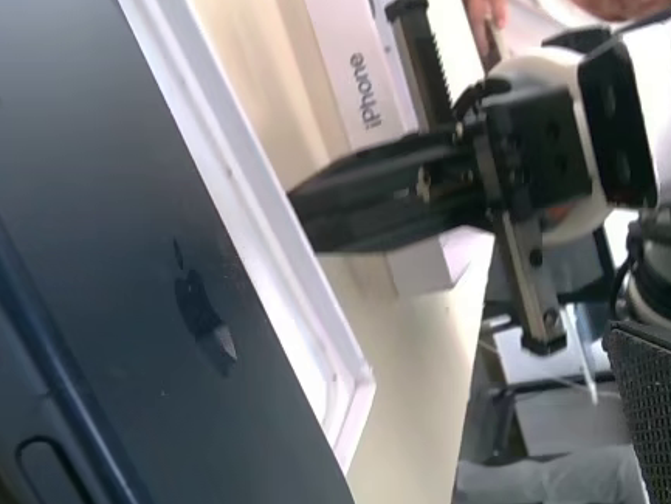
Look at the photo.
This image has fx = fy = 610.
**Question:** What's the camera depth reading for the surface at [307, 183]? No need to be exact.
**Answer:** 0.19m.

**Question:** What distance separates the surface at [236, 479] from the camera? No need to be exact.
**Answer:** 0.08m.

**Question:** Tell me if the surface at [320, 366] is farther away than the surface at [665, 100]. Yes or no?
**Answer:** Yes.

**Question:** Tell me how far into the scene the surface at [369, 189] sits, measured from the camera. No need to be exact.
**Answer:** 0.18m.

**Question:** What's the camera depth reading for the surface at [217, 148]? No need to be exact.
**Answer:** 0.18m.

